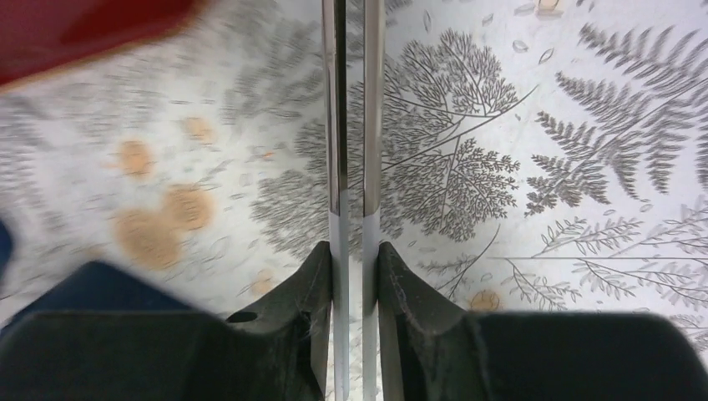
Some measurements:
Which direction and how far sideways to align the fingertips with the red tray seen at (58, 32) (metres)?
Answer: left by 0.146
The red tray seen at (58, 32): how far in front of the fingers, along the direction the hand points (metres)?
Answer: 0.095
